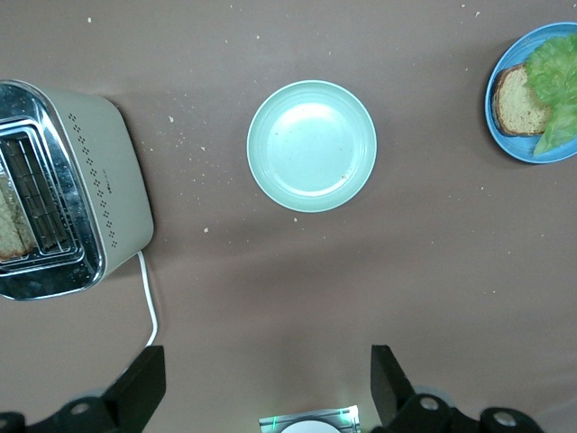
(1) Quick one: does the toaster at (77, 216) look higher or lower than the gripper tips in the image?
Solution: Higher.
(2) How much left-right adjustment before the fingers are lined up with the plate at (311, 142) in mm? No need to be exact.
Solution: 41 mm to the right.
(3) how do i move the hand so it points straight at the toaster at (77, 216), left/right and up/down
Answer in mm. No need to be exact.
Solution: 236 mm to the left and 47 mm up.
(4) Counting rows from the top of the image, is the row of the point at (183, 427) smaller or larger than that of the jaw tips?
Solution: Larger.
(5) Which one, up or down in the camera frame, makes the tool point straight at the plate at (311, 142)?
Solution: Up.
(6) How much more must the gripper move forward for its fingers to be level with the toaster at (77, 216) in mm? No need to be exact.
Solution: 238 mm.
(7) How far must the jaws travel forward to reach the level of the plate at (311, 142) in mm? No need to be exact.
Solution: 400 mm.
